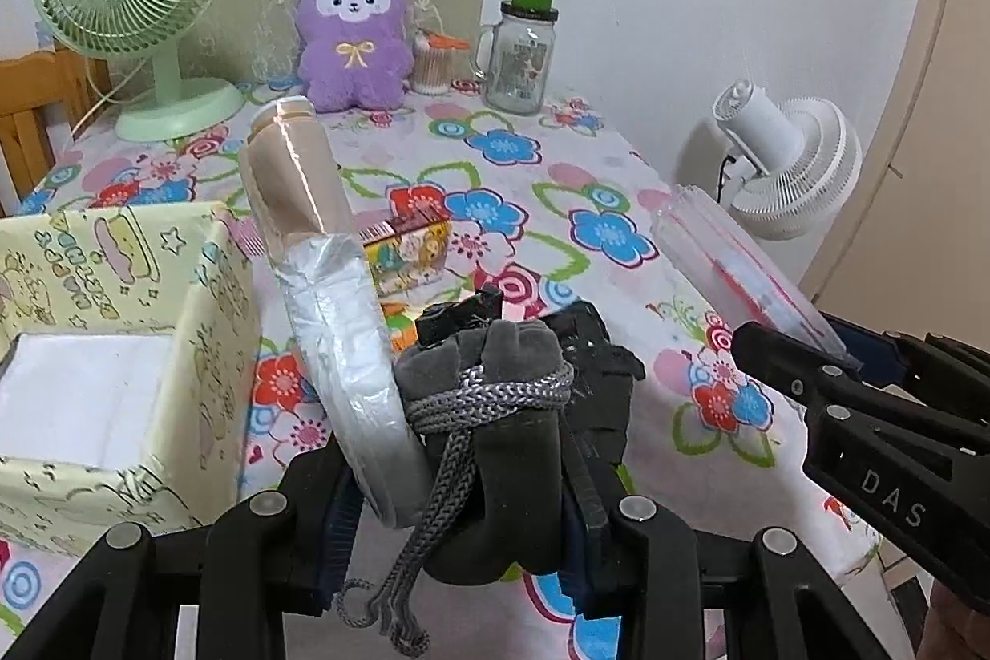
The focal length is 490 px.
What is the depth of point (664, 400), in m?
0.282
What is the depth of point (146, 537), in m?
0.065
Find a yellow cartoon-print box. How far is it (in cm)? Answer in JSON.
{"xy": [146, 269], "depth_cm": 23.1}
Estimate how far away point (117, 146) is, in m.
0.469
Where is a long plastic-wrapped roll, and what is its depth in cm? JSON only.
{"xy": [302, 211], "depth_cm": 9.5}
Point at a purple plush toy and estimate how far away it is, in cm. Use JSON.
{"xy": [351, 15], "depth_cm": 51.7}
